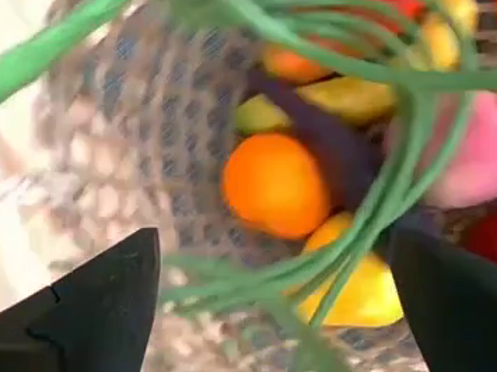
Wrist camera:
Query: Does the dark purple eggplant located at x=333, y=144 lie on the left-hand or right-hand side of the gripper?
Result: Right.
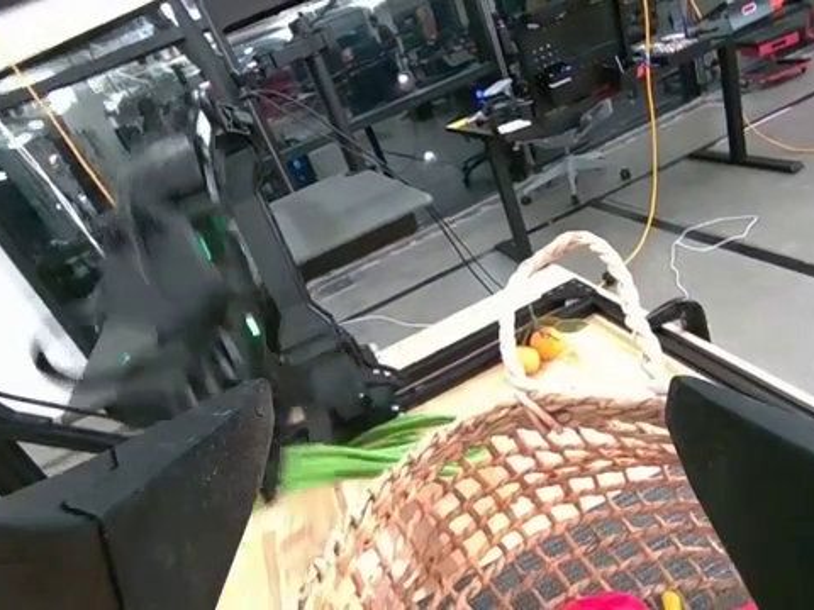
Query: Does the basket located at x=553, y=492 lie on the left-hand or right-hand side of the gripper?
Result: Right.
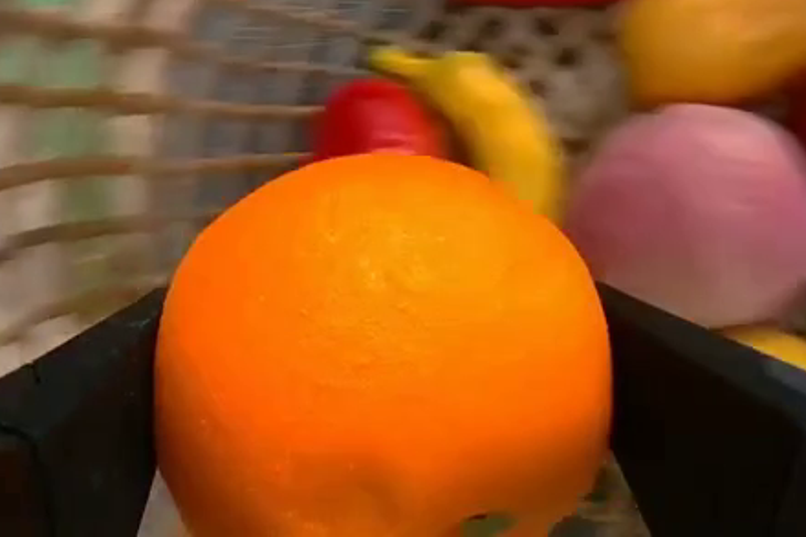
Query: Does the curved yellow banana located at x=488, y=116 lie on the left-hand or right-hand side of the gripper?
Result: Right.
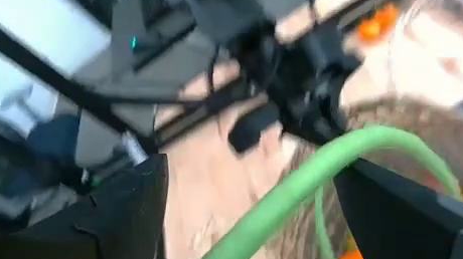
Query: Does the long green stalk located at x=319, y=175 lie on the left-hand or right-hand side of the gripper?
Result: Right.
